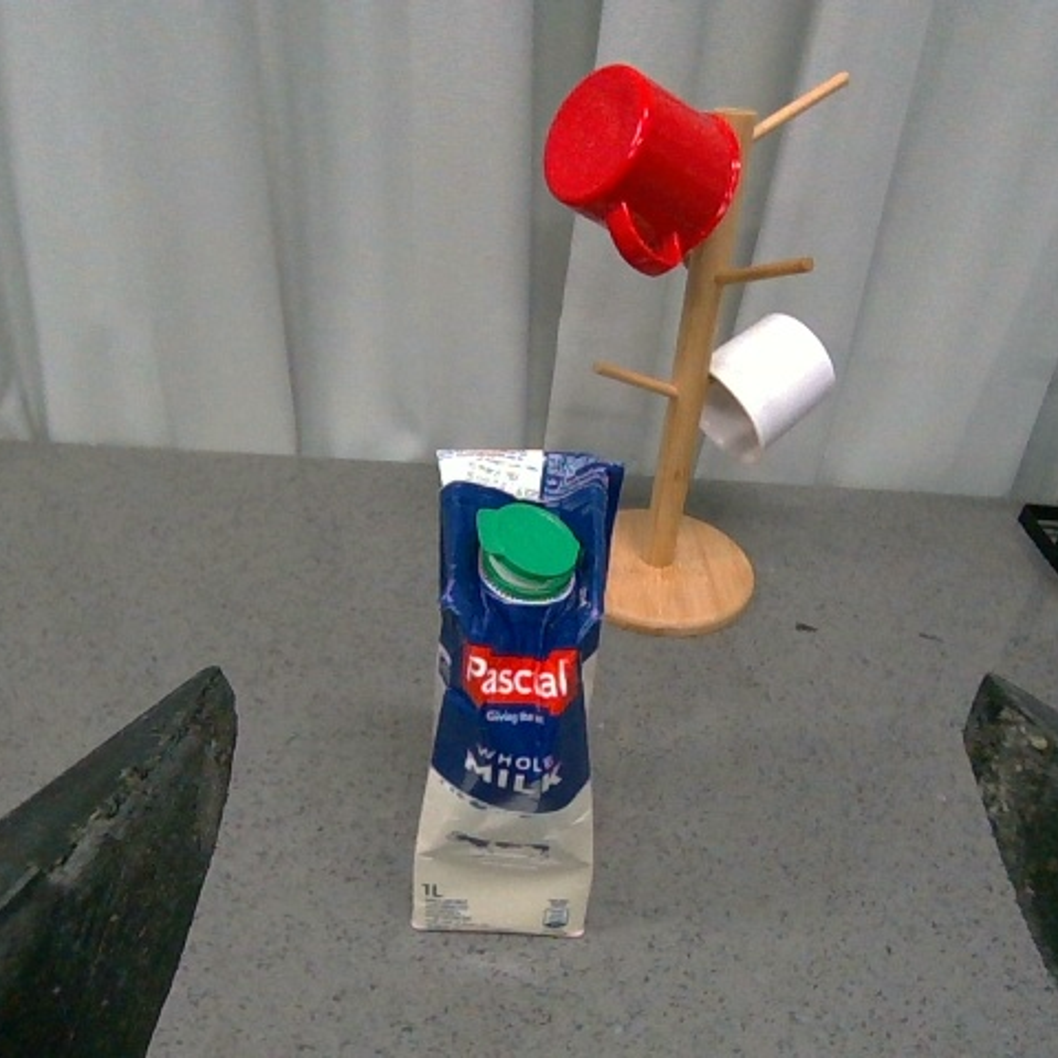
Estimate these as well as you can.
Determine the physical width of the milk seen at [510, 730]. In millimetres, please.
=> 49
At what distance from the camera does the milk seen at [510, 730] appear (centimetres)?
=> 28.2
